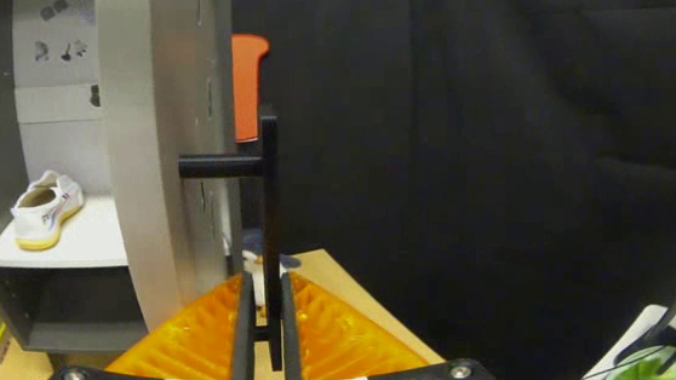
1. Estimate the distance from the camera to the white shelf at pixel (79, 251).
41.9 cm
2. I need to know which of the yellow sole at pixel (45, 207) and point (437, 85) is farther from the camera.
point (437, 85)
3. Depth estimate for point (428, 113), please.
112.9 cm
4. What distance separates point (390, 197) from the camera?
120.6 cm
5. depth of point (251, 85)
90.1 cm
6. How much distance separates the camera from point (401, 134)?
114.1 cm
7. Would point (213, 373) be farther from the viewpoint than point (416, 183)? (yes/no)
no
